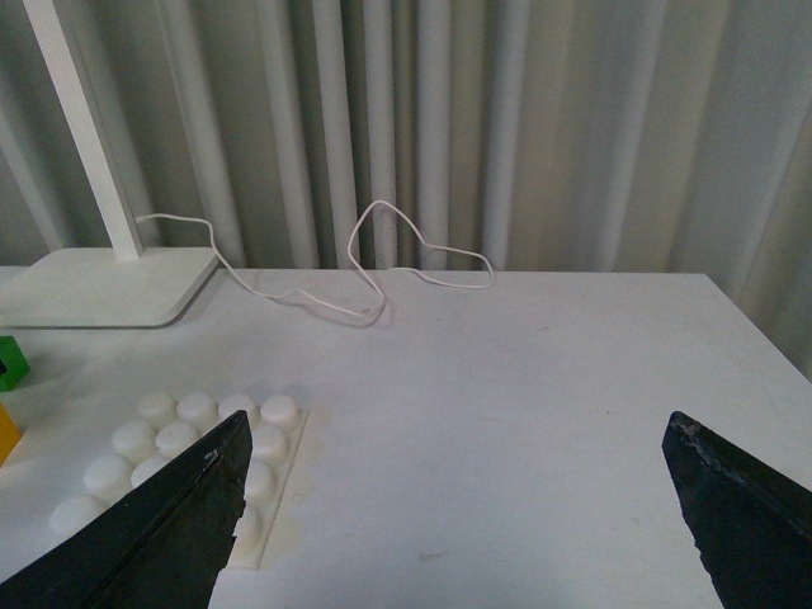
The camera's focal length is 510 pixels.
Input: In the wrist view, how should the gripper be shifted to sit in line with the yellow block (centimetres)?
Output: 29.4 cm left; 18.9 cm down
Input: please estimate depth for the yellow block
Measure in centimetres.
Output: 35.9 cm
